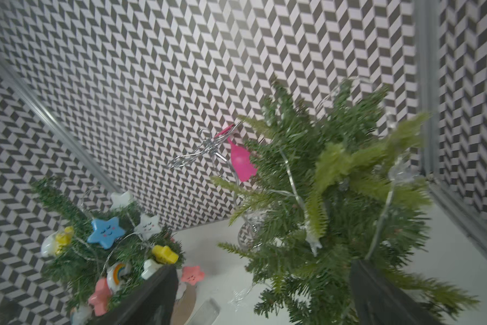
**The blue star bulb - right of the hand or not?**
no

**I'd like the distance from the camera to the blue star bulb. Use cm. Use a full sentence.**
The blue star bulb appears at a camera distance of 37.5 centimeters.

